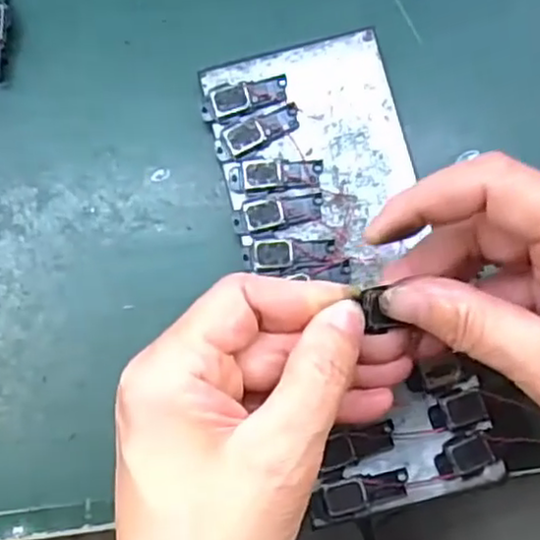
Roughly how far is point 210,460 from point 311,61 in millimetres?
190

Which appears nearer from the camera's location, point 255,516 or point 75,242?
point 255,516

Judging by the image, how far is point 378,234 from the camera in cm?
23.0

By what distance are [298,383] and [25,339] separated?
0.145 metres

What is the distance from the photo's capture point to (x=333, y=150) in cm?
31.1

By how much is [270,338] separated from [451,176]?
3.13 inches

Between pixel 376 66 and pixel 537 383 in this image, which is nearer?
pixel 537 383

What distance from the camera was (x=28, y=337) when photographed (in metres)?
0.305

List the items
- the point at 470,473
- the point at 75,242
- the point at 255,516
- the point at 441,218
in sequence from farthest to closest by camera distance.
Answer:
1. the point at 75,242
2. the point at 470,473
3. the point at 441,218
4. the point at 255,516

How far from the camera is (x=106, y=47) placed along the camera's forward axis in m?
0.330

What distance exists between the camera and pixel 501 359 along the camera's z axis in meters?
0.222

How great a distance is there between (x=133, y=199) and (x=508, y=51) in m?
0.184

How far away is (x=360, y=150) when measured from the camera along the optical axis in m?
0.311

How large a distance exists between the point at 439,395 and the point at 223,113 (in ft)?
0.500

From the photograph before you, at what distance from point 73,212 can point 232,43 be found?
0.108m

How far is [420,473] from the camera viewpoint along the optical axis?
0.932ft

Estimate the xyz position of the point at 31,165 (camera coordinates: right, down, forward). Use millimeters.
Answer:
(-108, -47, 320)

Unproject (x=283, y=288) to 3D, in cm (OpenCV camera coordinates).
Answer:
(0.5, 0.6, 23.5)

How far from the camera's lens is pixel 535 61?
323 millimetres

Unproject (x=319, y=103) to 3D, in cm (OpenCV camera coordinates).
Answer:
(2.2, -7.4, 31.4)

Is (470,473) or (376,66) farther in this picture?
(376,66)

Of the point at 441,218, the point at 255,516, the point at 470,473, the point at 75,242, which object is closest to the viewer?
the point at 255,516

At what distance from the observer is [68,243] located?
12.33 inches
